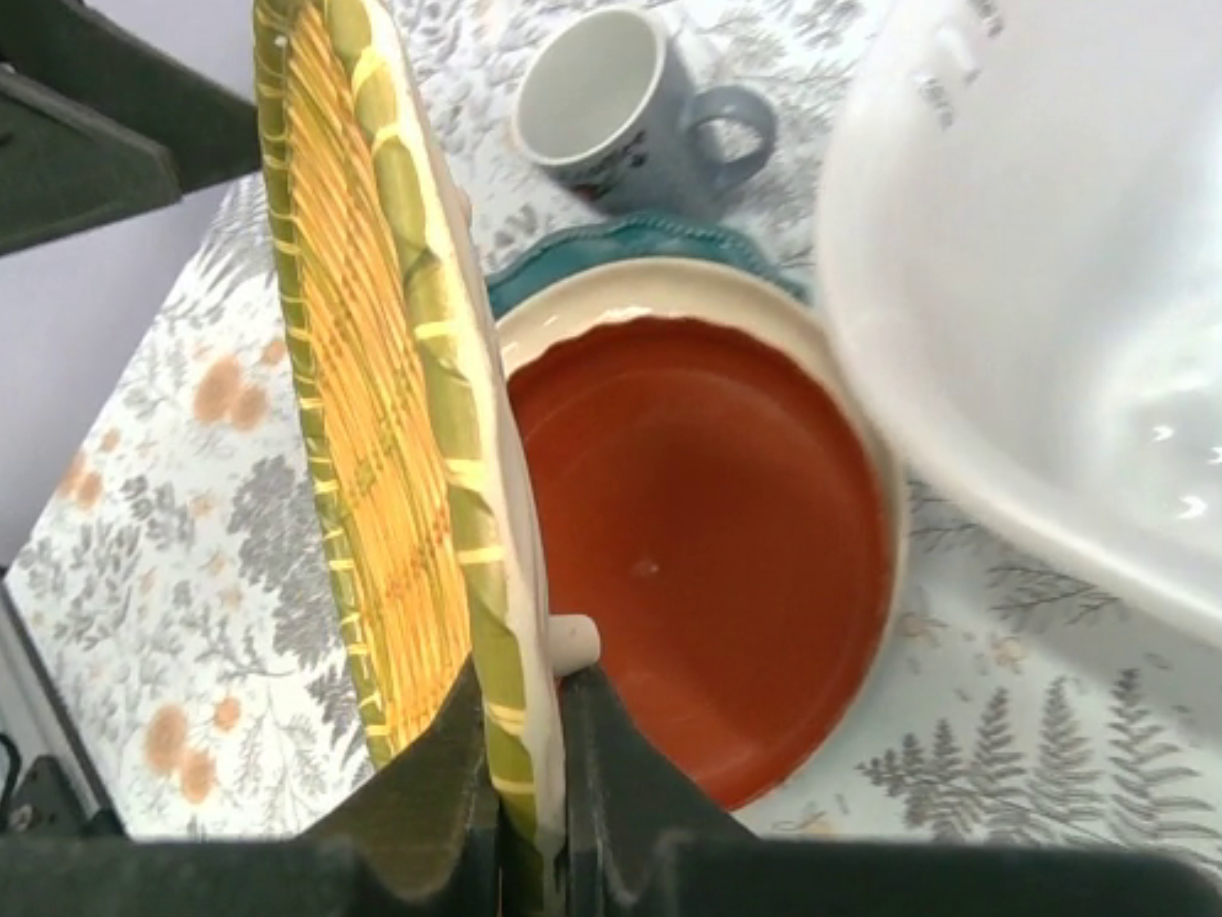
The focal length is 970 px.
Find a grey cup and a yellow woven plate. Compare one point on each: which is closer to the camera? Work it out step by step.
Grey cup: at (615, 121), depth: about 37.2 cm
Yellow woven plate: at (409, 426), depth: about 17.7 cm
Compare the depths: 17.7 < 37.2
Closer: yellow woven plate
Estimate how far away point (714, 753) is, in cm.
31.6
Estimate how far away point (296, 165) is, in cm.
19.1
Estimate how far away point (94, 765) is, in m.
0.592
